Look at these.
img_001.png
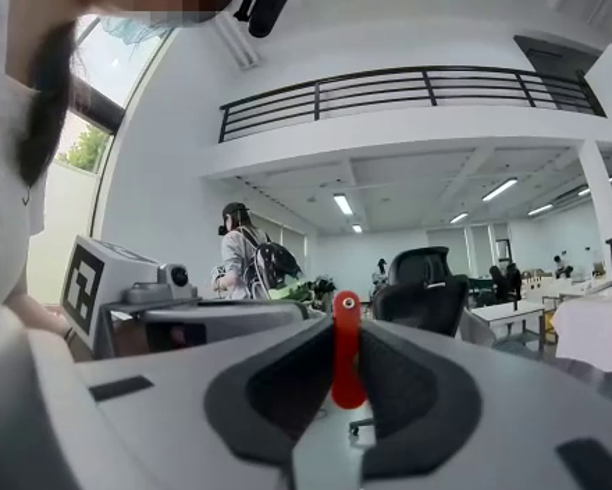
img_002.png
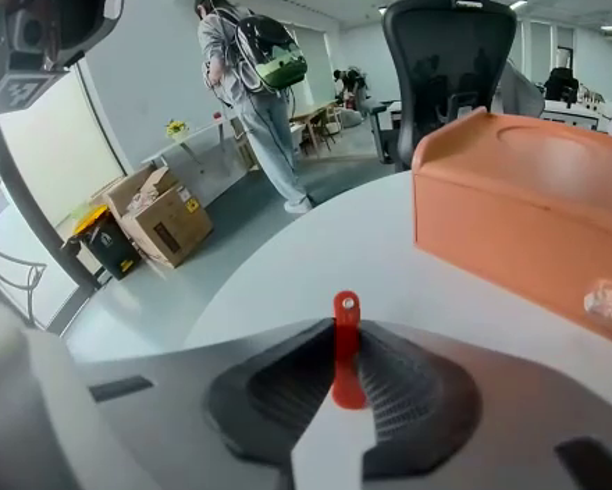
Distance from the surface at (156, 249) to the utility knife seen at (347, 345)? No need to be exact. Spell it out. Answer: one hundred eighty-one centimetres
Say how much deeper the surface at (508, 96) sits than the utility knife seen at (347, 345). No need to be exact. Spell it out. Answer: forty-three centimetres
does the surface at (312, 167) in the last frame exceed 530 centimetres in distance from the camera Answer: no
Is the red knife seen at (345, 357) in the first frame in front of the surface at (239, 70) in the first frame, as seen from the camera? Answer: yes
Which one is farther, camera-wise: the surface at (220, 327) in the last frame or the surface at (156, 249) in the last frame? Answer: the surface at (156, 249) in the last frame
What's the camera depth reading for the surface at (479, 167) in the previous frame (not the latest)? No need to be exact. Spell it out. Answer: two hundred thirty-four centimetres
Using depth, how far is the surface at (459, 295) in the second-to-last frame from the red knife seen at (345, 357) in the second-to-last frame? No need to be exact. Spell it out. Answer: one hundred three centimetres
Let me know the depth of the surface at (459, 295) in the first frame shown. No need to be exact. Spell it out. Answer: eighty-three centimetres
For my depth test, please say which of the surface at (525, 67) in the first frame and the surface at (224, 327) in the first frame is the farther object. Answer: the surface at (525, 67) in the first frame
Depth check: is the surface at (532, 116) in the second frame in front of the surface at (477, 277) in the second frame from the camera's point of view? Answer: no
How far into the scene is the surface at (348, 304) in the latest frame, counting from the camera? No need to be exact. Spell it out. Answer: eleven centimetres
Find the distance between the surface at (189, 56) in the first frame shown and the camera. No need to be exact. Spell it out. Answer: two hundred fourteen centimetres
